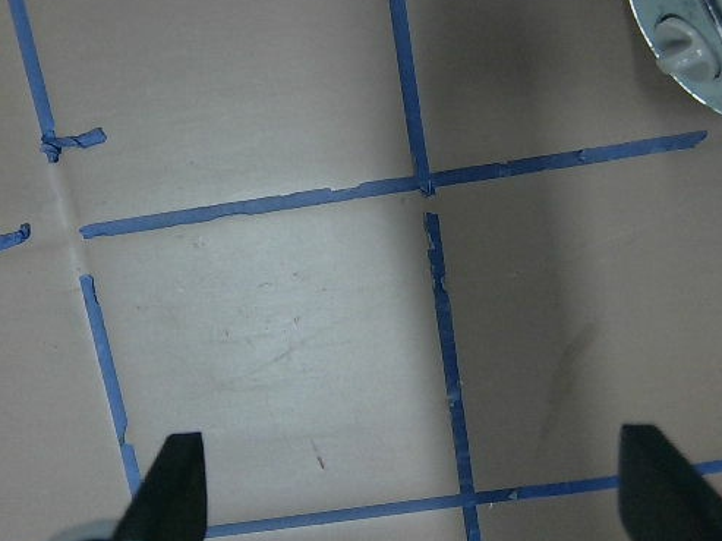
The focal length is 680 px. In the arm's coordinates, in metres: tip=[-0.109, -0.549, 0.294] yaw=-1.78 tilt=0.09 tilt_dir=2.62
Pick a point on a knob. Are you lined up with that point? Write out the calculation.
Knob: at (687, 57)
Going straight down, the gripper lands at: (385, 203)
Error right in the picture ~ 0.155 m
Error up in the picture ~ 0.092 m
Picture right, in the arm's axes = (cos(yaw), sin(yaw)) = (cos(-1.78), sin(-1.78)) = (-0.208, -0.978)
Picture up, in the arm's axes = (-sin(yaw), cos(yaw)) = (0.978, -0.208)
Move = error right * picture right + error up * picture up = 0.155 * (-0.208, -0.978) + 0.092 * (0.978, -0.208) = (0.058, -0.171) m
Goal = tip + move = (-0.109, -0.549) + (0.058, -0.171) = (-0.051, -0.720) m
Length of the move = sqrt(0.058**2 + (-0.171)**2) = 0.181 m
Lined up (within 0.02 m)? 0.181 >= 0.02, so no
